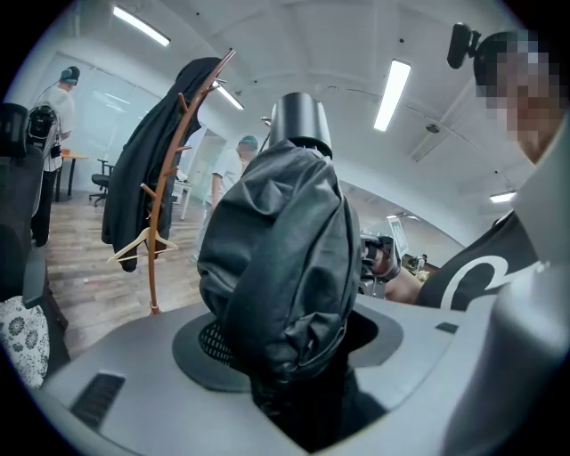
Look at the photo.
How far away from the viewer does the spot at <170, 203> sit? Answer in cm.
56.2 cm
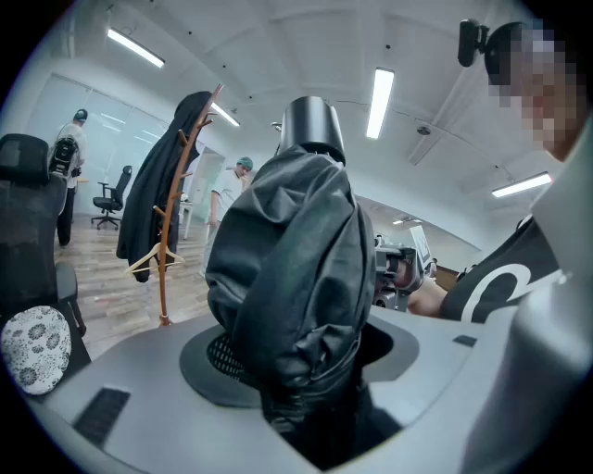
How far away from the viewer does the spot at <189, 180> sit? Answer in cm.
334.8 cm
